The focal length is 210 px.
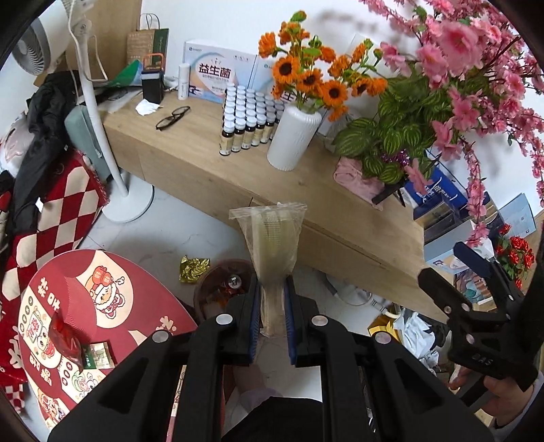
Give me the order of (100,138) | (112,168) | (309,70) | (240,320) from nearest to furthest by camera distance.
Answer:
(240,320) < (309,70) < (100,138) < (112,168)

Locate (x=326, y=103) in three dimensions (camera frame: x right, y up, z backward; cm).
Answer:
(12.6, 27.6, -40.3)

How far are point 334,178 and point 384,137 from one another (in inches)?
8.85

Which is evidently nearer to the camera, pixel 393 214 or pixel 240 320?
pixel 240 320

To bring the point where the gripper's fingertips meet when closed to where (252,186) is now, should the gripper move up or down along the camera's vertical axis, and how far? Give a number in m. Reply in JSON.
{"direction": "up", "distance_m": 0.139}

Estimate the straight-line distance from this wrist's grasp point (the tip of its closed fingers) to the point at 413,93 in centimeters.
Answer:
32.9

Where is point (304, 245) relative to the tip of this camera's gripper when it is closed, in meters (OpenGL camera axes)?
(0.106, -0.026, -0.517)

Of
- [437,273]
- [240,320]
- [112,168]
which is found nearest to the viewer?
[240,320]

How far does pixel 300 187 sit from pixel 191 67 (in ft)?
1.897

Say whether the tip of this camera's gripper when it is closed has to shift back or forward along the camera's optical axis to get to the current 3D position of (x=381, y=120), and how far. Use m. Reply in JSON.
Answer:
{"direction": "forward", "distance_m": 0.218}

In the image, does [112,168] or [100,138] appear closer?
[100,138]

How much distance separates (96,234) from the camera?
740 mm

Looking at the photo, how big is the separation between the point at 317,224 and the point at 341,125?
0.369m

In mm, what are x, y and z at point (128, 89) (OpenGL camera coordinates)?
(-609, 583, -593)

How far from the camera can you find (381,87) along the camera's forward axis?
35.3cm

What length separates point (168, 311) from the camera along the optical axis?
0.357 meters

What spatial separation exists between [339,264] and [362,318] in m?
0.499

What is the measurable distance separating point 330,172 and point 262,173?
23.8 cm

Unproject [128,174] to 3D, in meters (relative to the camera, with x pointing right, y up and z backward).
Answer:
(-0.736, 0.266, -0.880)

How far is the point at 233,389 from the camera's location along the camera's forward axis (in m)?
0.640

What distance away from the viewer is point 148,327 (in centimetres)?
32.8

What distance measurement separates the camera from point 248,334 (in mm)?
74

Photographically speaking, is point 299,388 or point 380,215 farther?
point 299,388

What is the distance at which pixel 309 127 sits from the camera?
45.7cm

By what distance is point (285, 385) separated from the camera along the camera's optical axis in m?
0.708

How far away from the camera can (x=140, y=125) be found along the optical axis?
1.770 feet

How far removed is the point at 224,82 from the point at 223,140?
0.930 feet
